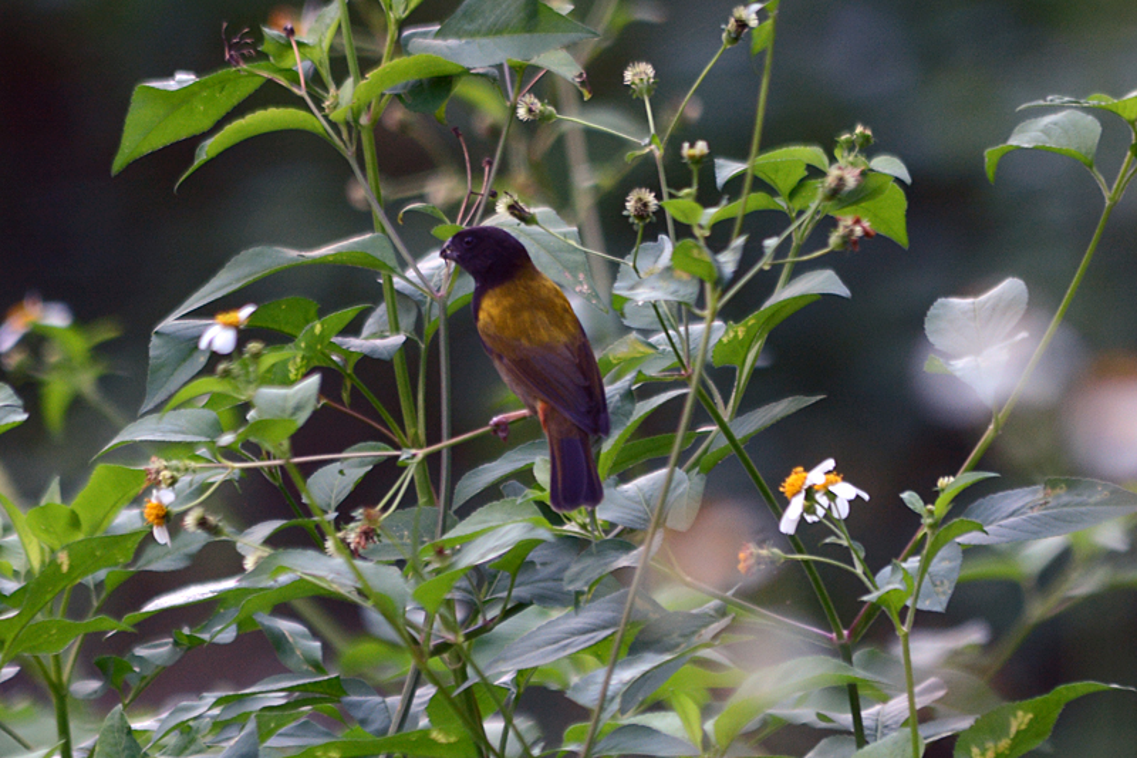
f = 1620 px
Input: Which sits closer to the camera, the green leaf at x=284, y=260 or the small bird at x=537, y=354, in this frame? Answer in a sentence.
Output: The green leaf is closer.
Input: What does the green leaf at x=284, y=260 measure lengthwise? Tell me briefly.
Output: Around 8.0 centimeters long.
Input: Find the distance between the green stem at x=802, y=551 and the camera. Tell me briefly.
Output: Approximately 54.3 centimeters.
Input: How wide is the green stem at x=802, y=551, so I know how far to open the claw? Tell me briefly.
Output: Around 0.4 centimeters, I'd say.
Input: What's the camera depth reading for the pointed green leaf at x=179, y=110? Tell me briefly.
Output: Estimated at 58.1 centimeters.
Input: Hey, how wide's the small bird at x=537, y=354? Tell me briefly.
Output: Probably around 3.9 centimeters.
